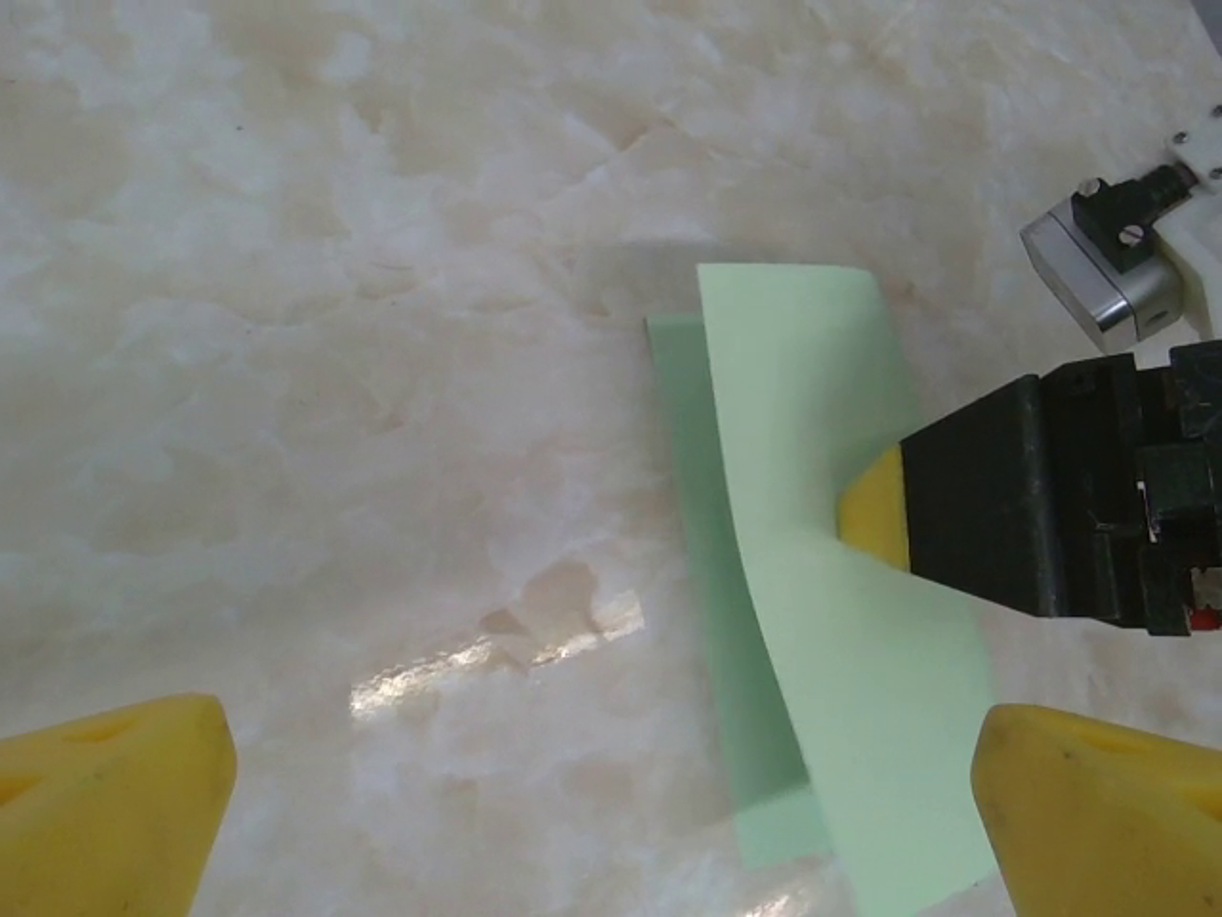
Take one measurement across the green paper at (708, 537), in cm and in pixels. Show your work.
Physical span ≈ 18.9 cm
Edge pixels: (655, 318), (787, 858)
Span in pixels = √((787 − 655)² + (858 − 318)²) = 556 px
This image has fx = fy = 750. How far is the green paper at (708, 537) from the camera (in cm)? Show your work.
Distance from the camera = focal length × physical span ÷ span in pixels = 750 × 18.9 ÷ 556 = 25.5 cm
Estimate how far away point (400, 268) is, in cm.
24.7
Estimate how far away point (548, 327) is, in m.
0.261
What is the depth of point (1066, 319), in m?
0.370
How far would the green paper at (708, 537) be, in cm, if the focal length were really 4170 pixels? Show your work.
Distance from the camera = focal length × physical span ÷ span in pixels = 4170 × 18.9 ÷ 556 = 141.8 cm
